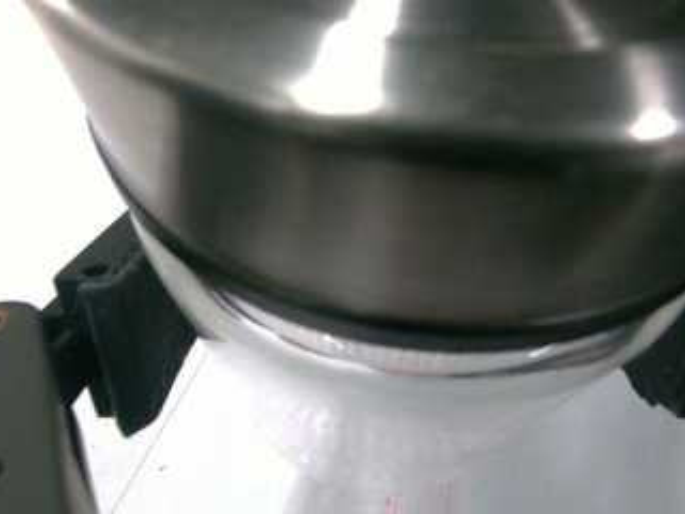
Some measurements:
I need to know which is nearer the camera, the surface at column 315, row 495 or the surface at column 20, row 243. the surface at column 315, row 495
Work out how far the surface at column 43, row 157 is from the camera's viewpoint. 26.5 cm
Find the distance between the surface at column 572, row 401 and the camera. 19.0 cm
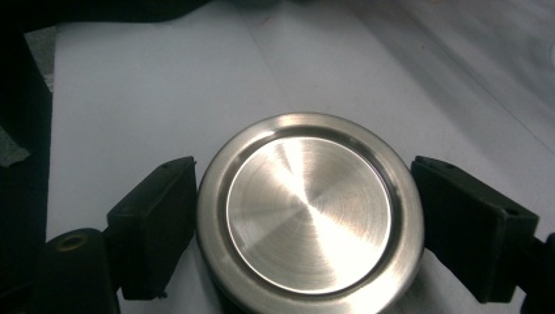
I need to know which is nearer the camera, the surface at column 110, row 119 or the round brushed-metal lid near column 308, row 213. the round brushed-metal lid near column 308, row 213
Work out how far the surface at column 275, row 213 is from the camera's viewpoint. 7.8 cm
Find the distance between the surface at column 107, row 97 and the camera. 13.8 cm
